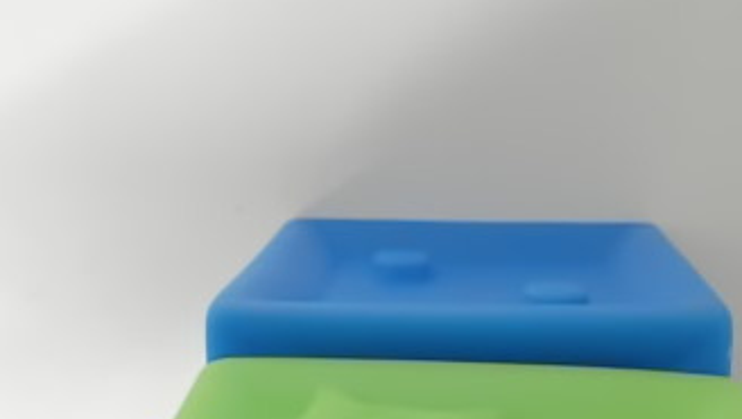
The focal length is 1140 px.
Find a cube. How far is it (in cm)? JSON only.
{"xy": [602, 295], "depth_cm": 12.4}
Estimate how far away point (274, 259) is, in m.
0.137
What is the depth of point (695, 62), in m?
0.157
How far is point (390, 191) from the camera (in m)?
0.162
